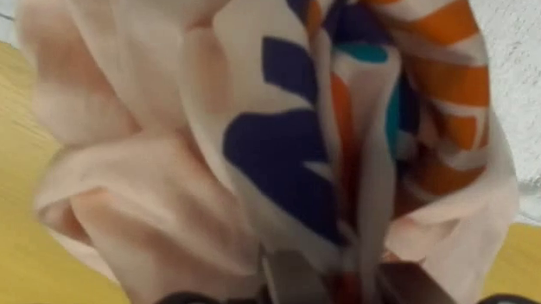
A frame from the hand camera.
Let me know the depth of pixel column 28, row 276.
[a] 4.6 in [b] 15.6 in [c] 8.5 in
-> [b]
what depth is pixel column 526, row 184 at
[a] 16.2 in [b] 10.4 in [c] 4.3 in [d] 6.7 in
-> [a]
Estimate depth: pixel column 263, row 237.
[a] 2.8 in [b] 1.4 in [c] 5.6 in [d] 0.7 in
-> [c]
